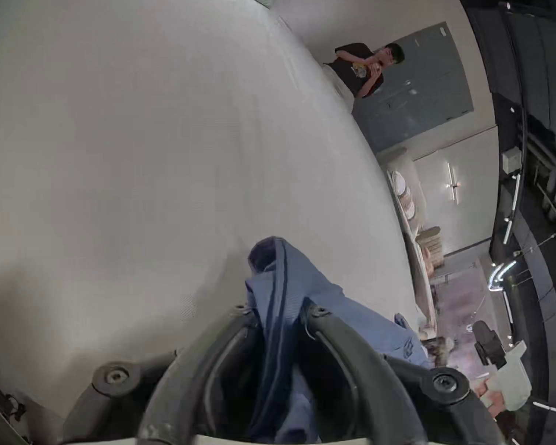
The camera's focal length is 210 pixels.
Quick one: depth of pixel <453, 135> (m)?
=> approximately 2.387 m
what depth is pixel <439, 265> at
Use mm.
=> approximately 5016 mm
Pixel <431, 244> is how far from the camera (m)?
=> approximately 4.281 m
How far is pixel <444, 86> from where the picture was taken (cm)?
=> approximately 189.5 cm
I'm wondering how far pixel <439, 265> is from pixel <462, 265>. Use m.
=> approximately 0.991 m
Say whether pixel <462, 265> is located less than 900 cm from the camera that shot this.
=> yes
